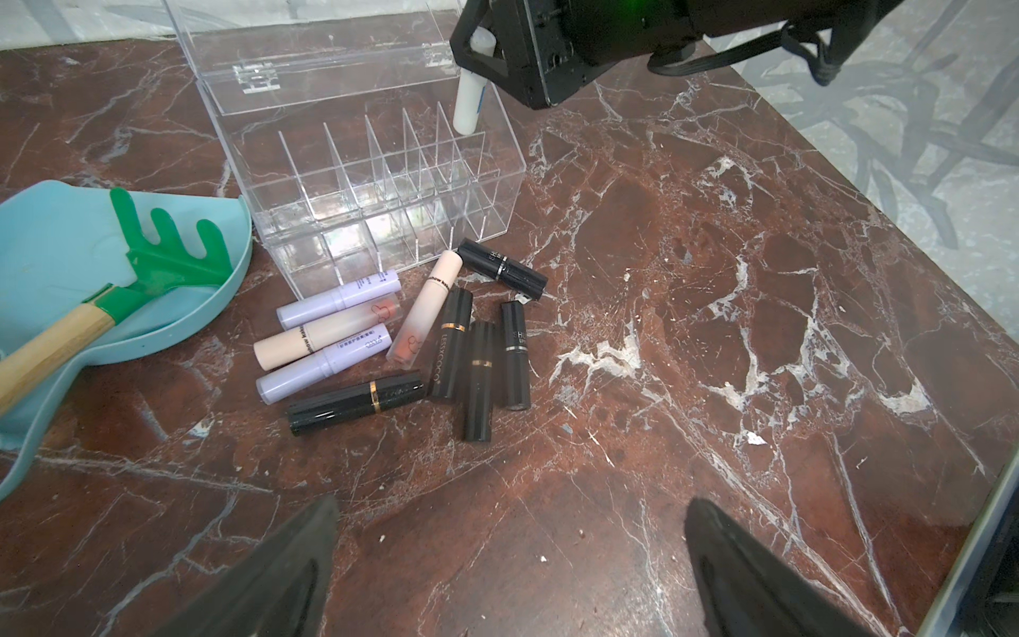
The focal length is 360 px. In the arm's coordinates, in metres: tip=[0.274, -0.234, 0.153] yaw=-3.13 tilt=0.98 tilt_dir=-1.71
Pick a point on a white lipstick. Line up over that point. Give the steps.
White lipstick: pixel (468, 104)
Where the gripper would land: (459, 522)
Gap right in the image ≈ -0.016 m, ignoring height (the point only appears right of the landing spot because of the viewpoint)
Gap up in the image ≈ 0.252 m
Image right, in the arm's axes = (cos(yaw), sin(yaw)) = (cos(-3.13), sin(-3.13)) = (-1.000, -0.012)
Image up, in the arm's axes = (-sin(yaw), cos(yaw)) = (0.012, -1.000)
Move = gap right × image right + gap up × image up = -0.016 × (-1.000, -0.012) + 0.252 × (0.012, -1.000) = (0.019, -0.252) m
New position = tip + move = (0.274, -0.234) + (0.019, -0.252) = (0.293, -0.486) m
Length of the move = √(0.019² + (-0.252)²) = 0.253 m
Already lined up (within 0.02 m)? 0.253 ≥ 0.02, so no
